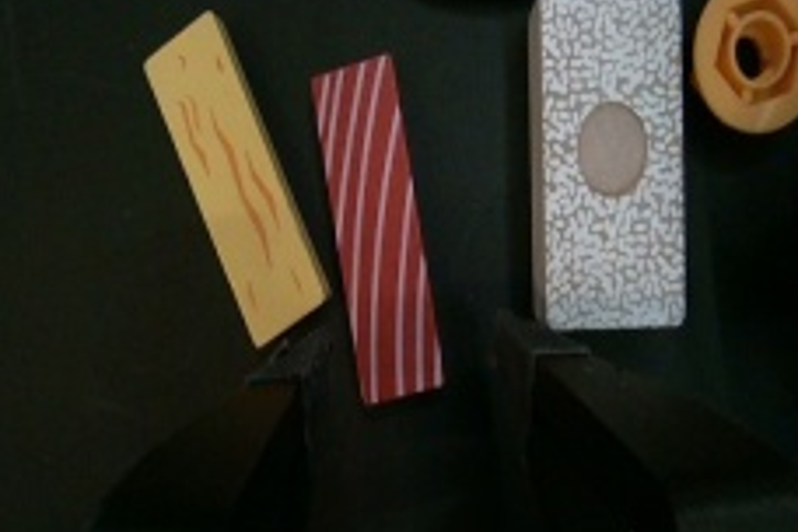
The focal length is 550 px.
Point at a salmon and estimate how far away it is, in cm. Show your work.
Location: (376, 225)
Opposite edges: (337, 237), (417, 224)
Apparent size = √((417 - 337)² + (237 - 224)²) = 81 px
Actual size ≈ 2.2 cm
Depth = focal length · actual size / apparent size = 550 · 2.2 / 81 = 14.9 cm
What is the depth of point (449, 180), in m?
0.157
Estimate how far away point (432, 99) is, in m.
0.157
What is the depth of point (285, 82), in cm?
16.1
